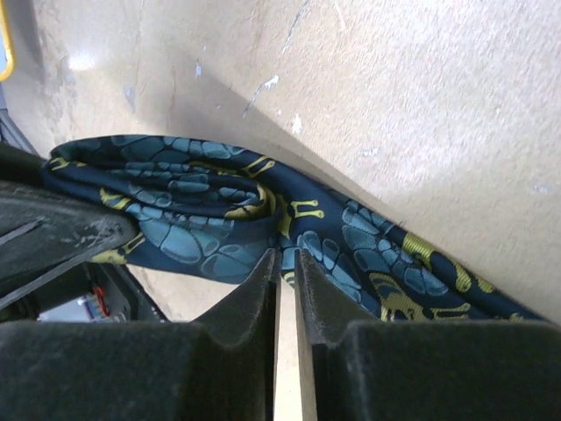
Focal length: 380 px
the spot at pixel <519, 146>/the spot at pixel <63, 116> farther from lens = spot at pixel <63, 116>
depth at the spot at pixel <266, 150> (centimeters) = 18
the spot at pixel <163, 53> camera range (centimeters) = 21
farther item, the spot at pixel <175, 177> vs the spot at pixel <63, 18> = spot at pixel <63, 18>
